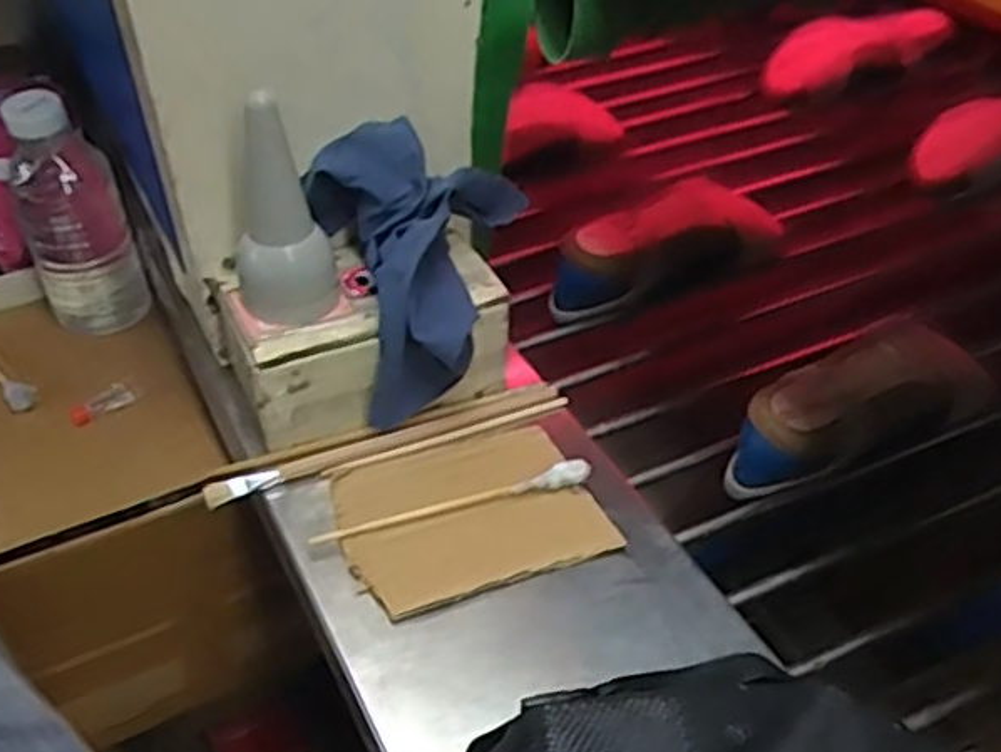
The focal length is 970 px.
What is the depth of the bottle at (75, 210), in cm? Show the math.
Edges: (29, 86), (111, 333)
True size ≈ 23.8 cm
Size in pixels = √((111 - 29)² + (333 - 86)²) = 260 px
Depth = focal length × true size / size in pixels = 970 × 23.8 / 260 = 88.8 cm
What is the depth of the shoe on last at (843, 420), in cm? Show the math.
Edges: (723, 487), (978, 361)
True size ≈ 23.0 cm
Size in pixels = √((978 - 723)² + (487 - 361)²) = 284 px
Depth = focal length × true size / size in pixels = 970 × 23.0 / 284 = 78.6 cm
